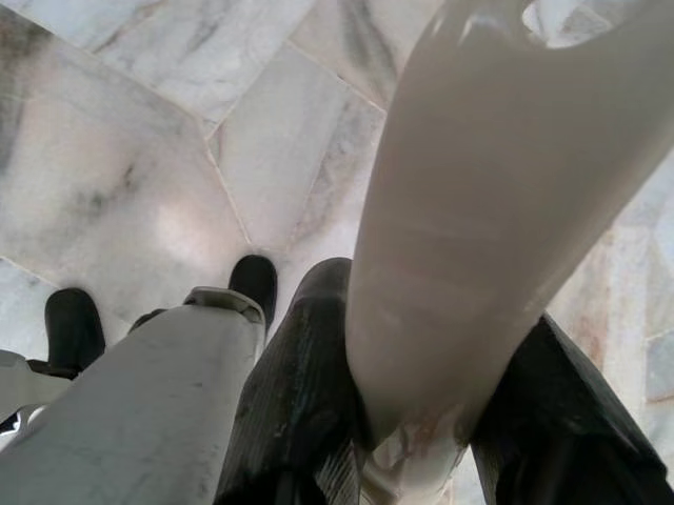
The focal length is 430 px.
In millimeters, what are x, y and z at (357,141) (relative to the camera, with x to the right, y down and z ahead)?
(29, -160, 659)

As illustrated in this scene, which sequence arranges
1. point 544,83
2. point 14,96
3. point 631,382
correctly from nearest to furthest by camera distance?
point 544,83 → point 14,96 → point 631,382

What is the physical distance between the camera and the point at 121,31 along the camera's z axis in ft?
1.999

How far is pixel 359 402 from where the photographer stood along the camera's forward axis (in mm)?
61

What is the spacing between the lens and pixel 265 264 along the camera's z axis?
65.3 cm

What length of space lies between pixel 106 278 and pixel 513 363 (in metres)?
0.690

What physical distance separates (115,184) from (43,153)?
0.104m

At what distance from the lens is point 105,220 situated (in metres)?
0.635

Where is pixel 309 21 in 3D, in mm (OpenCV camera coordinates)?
(-44, -329, 628)

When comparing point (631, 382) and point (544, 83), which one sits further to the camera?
point (631, 382)

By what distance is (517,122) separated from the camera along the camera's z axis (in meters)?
0.063

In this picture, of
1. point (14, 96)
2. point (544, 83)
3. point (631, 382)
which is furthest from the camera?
point (631, 382)

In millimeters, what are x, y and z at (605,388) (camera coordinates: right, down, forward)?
(38, 21, 60)

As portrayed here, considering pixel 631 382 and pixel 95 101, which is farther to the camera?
pixel 631 382

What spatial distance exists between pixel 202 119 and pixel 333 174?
0.209 m

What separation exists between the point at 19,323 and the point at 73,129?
0.301 metres

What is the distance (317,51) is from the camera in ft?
2.074

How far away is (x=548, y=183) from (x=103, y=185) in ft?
2.253

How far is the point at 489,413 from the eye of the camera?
62 mm

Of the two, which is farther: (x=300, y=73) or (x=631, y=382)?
(x=631, y=382)

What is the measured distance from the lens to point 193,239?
647mm

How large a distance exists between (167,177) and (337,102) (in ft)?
0.910

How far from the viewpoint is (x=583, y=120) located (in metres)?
0.061
